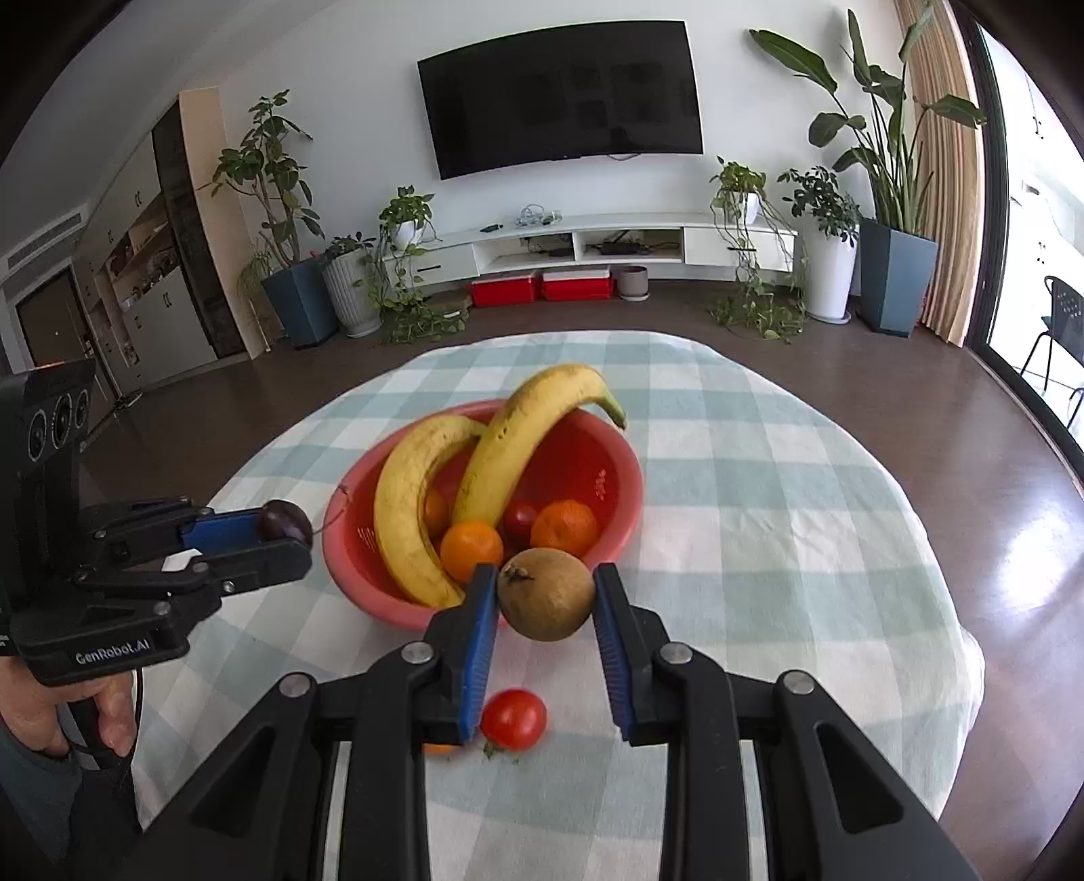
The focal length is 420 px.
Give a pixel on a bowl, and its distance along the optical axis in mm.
(620, 488), 223 millimeters

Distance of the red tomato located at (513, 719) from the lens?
161 millimeters.

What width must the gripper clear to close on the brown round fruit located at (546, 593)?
26 millimeters.

